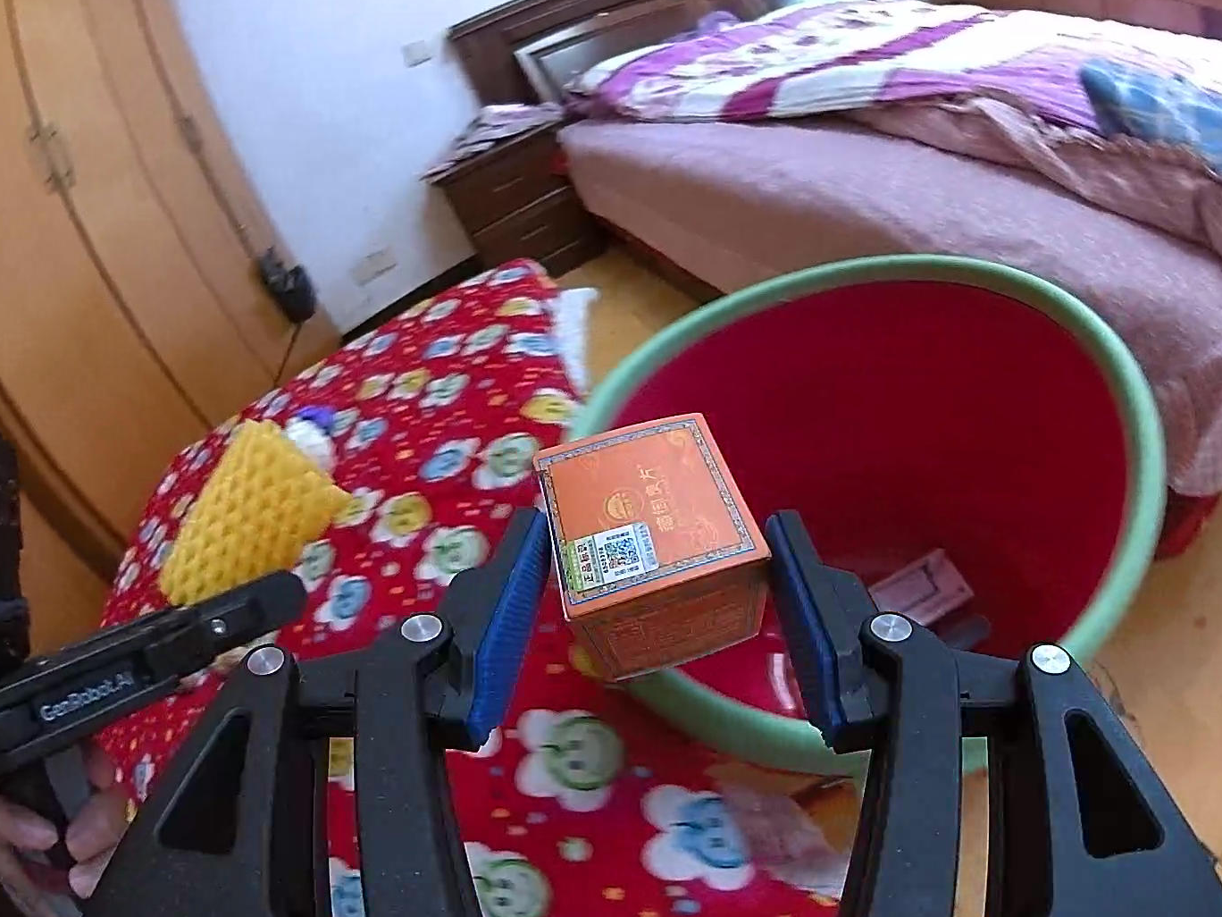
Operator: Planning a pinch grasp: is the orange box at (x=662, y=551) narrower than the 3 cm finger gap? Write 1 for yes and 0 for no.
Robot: 0
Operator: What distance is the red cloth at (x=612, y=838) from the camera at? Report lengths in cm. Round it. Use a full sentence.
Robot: The red cloth at (x=612, y=838) lies at roughly 13 cm from the camera.
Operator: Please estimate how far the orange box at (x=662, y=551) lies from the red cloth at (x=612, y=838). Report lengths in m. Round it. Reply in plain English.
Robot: Straight-line distance, the orange box at (x=662, y=551) to the red cloth at (x=612, y=838): 0.11 m.
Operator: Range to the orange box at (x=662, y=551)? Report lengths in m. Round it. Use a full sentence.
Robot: Seen from the camera, the orange box at (x=662, y=551) lies at a depth of 0.11 m.
